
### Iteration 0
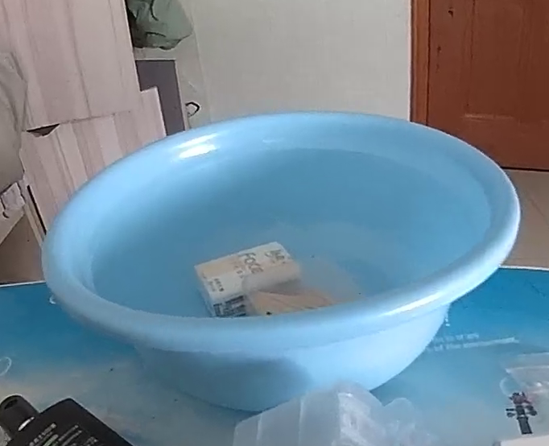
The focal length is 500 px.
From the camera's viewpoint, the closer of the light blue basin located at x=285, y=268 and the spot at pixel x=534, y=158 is the light blue basin located at x=285, y=268.
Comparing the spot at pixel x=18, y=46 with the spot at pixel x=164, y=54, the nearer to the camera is the spot at pixel x=18, y=46.

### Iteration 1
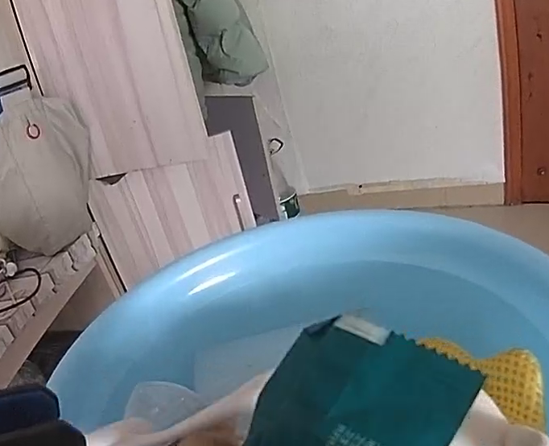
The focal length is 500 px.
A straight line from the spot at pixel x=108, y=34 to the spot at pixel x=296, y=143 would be 89 centimetres long.
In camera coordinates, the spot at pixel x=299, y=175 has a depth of 168 centimetres.

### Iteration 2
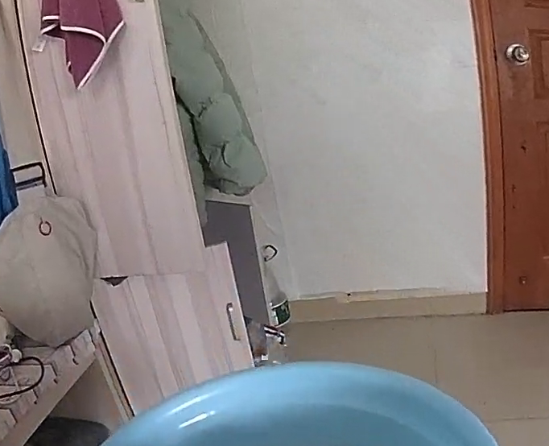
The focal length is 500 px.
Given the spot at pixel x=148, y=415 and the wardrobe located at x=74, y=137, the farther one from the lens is the wardrobe located at x=74, y=137.
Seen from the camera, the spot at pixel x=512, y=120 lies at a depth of 139 centimetres.
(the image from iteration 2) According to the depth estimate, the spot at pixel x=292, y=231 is 168 centimetres from the camera.
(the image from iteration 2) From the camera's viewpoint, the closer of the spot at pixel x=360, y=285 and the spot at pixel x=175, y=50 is the spot at pixel x=175, y=50.
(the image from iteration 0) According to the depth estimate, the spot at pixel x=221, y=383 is 22 centimetres from the camera.
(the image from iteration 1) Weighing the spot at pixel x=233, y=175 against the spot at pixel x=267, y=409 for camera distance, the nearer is the spot at pixel x=267, y=409.
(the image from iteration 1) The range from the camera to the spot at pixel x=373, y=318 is 27 centimetres.
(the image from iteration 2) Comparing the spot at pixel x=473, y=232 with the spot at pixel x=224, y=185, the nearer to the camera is the spot at pixel x=224, y=185.
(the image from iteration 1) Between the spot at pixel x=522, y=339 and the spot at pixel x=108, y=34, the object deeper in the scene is the spot at pixel x=108, y=34.
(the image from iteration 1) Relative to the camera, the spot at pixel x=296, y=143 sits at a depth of 162 centimetres.
